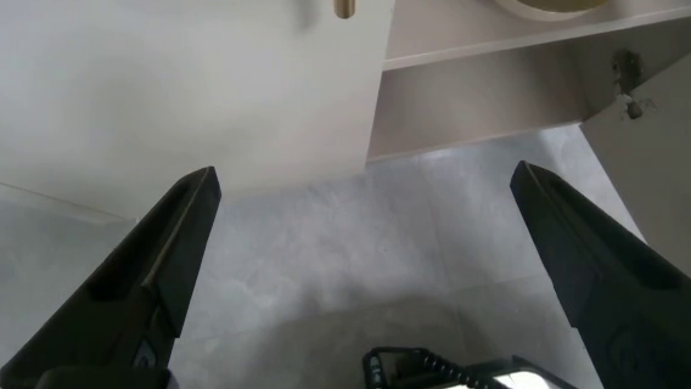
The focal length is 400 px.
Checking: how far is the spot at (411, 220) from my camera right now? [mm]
729 millimetres or so.
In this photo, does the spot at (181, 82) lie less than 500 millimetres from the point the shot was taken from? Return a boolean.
true
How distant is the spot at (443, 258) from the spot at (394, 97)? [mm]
297 millimetres or so.
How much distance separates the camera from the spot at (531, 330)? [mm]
The depth is 694 millimetres.
